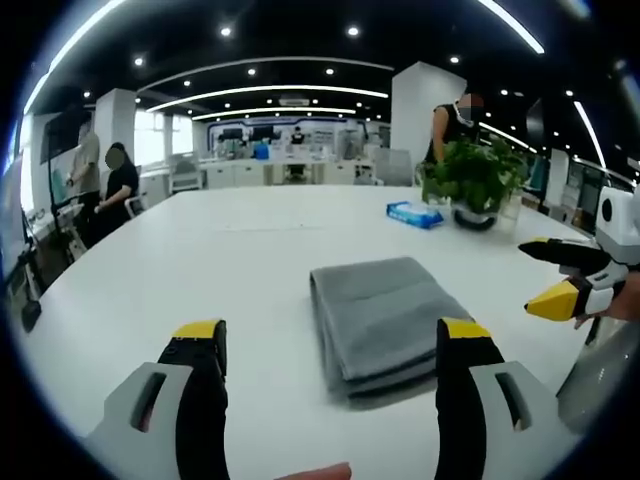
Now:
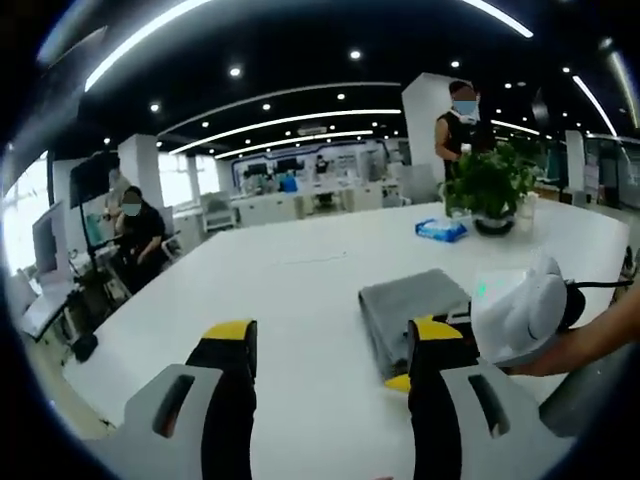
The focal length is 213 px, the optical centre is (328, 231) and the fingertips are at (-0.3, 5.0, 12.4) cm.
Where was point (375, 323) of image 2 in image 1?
[326, 315]
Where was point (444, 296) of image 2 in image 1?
[415, 290]
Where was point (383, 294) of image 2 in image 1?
[339, 278]
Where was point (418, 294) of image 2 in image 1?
[383, 284]
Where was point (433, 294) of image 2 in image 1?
[401, 286]
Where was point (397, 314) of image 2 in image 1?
[355, 306]
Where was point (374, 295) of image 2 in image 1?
[327, 278]
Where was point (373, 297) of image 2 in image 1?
[325, 280]
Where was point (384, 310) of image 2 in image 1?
[339, 299]
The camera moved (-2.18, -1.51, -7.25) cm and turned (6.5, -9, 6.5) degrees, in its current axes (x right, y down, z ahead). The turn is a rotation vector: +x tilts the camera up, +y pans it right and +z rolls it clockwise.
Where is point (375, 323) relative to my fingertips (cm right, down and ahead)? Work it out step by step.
In image 1: (326, 315)
Lens distortion: too large to triangulate
Estimated depth: about 27.8 cm
Right of the camera: about 6.7 cm
Down from the camera: about 13.1 cm
Offset = (right, down, depth) - fingertips = (6.7, 13.1, 27.8) - (-0.3, 5.0, 12.4) = (7.0, 8.1, 15.4) cm
Between the fingers? no
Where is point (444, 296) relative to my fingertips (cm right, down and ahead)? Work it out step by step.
In image 1: (415, 290)
Lens distortion: too large to triangulate
Estimated depth: about 29.0 cm
Right of the camera: about 18.4 cm
Down from the camera: about 10.3 cm
Offset = (right, down, depth) - fingertips = (18.4, 10.3, 29.0) - (-0.3, 5.0, 12.4) = (18.7, 5.3, 16.6) cm
Between the fingers? no
